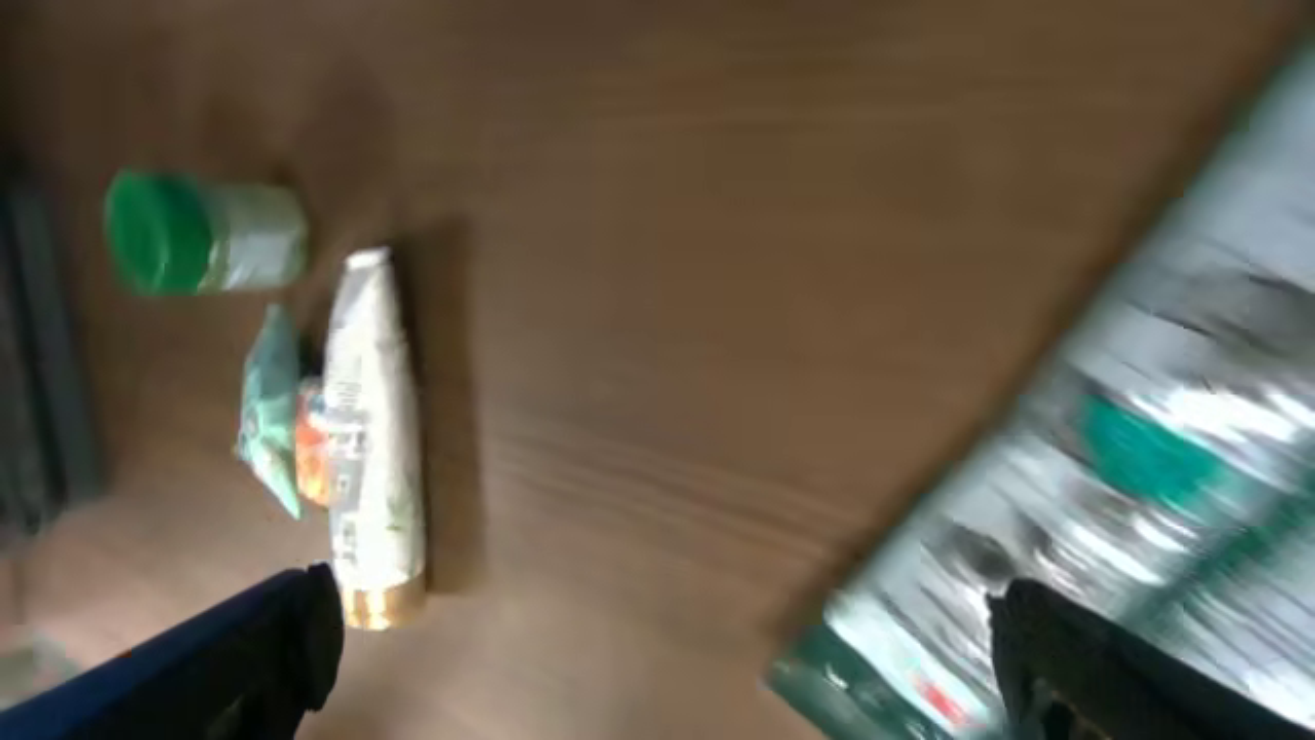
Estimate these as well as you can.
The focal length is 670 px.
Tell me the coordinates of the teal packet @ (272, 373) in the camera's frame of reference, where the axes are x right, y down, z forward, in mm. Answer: -231, 3, 404
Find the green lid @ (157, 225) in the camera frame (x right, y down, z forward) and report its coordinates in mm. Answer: -264, -76, 352
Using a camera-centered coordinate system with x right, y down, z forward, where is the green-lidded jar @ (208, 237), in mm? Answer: -245, -72, 365
